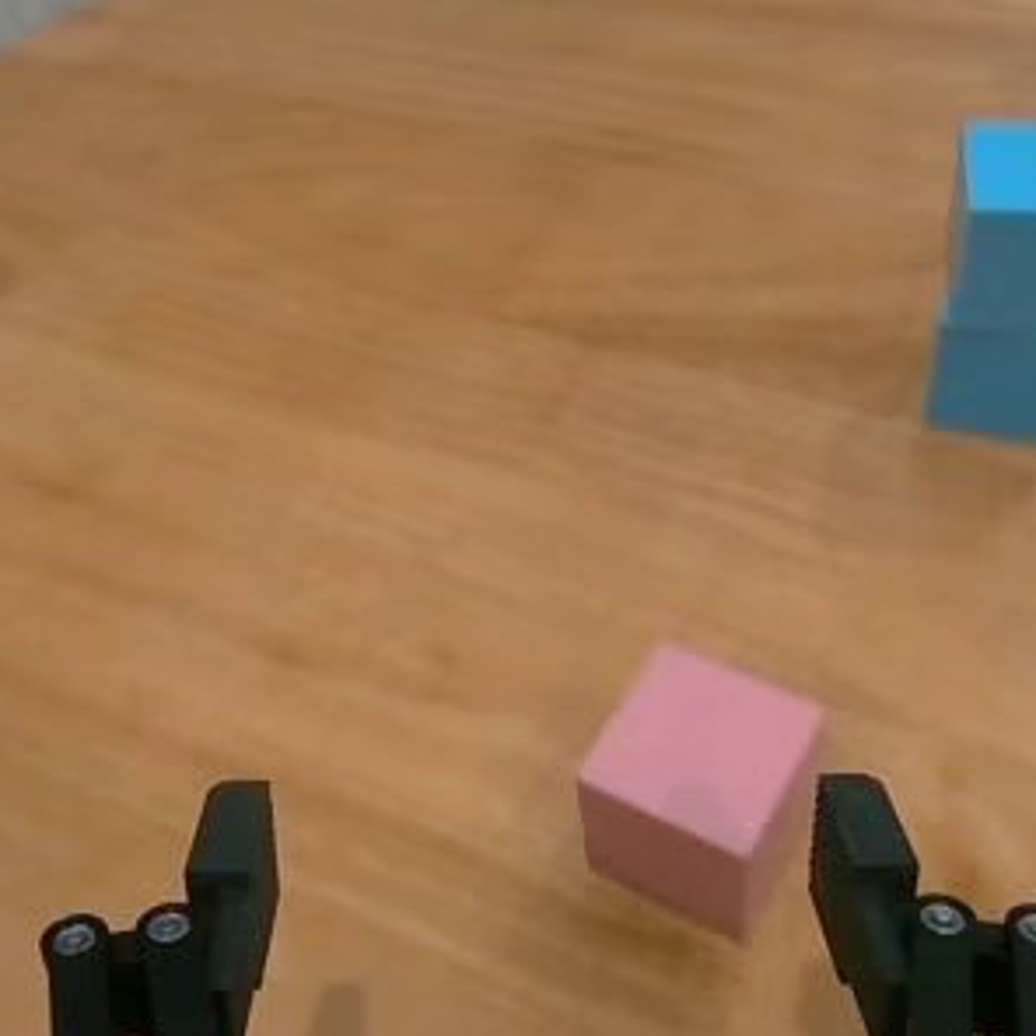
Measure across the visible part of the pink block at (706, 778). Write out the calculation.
Real size ≈ 3.9 cm
Edge pixels: (650, 892), (757, 679)
Size in pixels = sqrt((757 - 650)^2 + (892 - 679)^2) = 238 px
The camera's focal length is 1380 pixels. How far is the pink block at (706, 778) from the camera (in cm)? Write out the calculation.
Distance = focal length * real size / size in pixels = 1380 * 3.9 / 238 = 22.6 cm
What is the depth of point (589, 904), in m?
0.233
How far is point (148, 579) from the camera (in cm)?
30.0
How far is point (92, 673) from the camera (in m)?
0.283
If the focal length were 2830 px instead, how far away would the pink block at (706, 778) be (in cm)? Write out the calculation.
Distance = focal length * real size / size in pixels = 2830 * 3.9 / 238 = 46.4 cm
